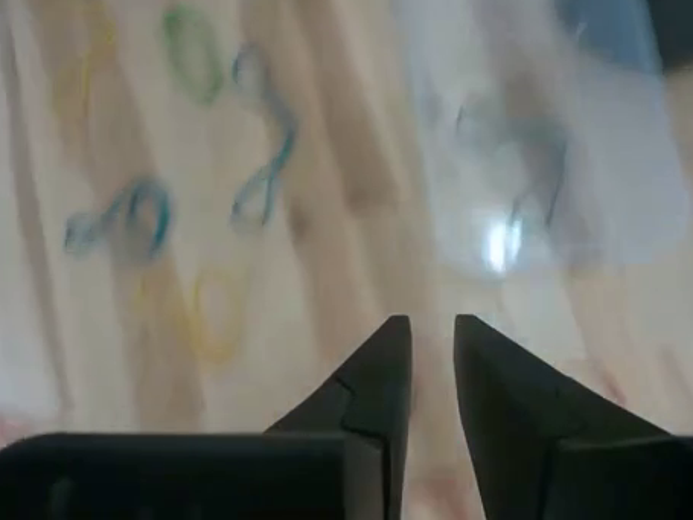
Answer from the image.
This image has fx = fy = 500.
How far ahead of the fingertips is the bin at x=552, y=153, measured along the gripper's pointing direction (cm)? A rough figure will do.
Answer:
Approximately 26 centimetres.
By how much, and which way, is the bin at x=552, y=153 off to the side of the gripper (cm)? A rough figure will do.
Answer:
Best guess: 11 centimetres to the right.
